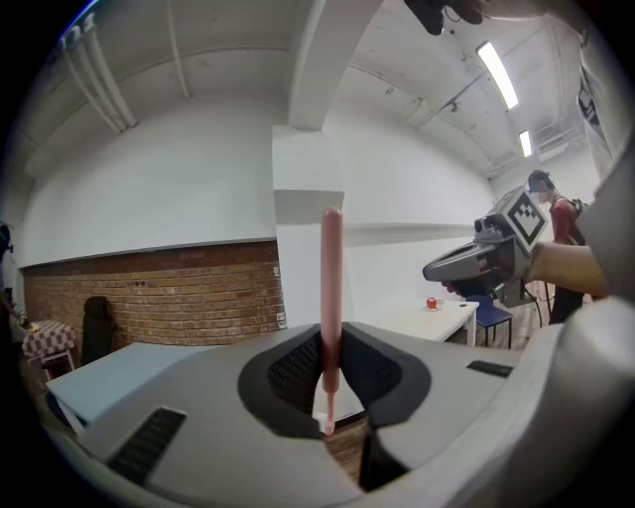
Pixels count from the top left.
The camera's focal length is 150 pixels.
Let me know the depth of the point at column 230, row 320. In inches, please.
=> 31.5 in
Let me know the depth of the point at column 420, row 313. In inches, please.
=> 37.8 in
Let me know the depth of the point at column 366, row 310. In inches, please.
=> 41.8 in
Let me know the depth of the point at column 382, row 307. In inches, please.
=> 43.4 in
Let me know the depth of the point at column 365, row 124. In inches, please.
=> 51.4 in
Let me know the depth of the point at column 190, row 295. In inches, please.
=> 29.3 in
